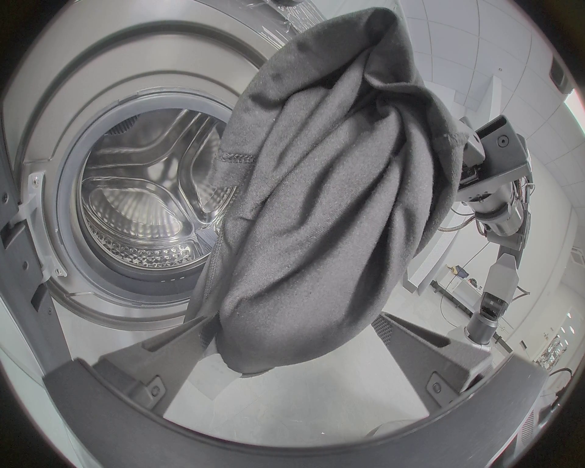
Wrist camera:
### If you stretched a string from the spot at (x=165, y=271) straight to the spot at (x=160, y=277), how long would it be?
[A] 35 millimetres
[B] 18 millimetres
B

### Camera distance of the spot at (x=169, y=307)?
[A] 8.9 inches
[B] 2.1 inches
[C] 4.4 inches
A

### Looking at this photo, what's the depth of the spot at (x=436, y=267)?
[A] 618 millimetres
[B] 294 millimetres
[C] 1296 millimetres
C

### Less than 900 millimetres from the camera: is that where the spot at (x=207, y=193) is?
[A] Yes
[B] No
A

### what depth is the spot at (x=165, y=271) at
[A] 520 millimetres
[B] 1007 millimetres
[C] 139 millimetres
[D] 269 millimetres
D

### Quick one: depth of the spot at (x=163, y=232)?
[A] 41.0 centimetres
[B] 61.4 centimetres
A

